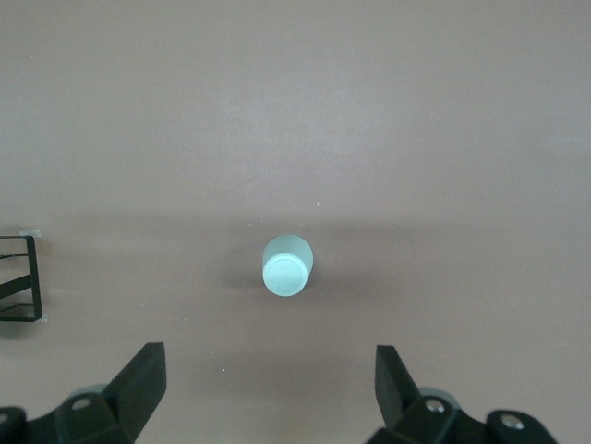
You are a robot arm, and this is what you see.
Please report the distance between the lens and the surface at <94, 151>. About 51.3 cm.
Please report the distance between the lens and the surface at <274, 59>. About 49.1 cm.
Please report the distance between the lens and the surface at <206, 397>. About 56.7 cm.
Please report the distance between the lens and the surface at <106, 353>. About 55.9 cm.
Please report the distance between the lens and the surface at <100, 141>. About 51.1 cm.
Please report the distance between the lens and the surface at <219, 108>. About 50.2 cm.
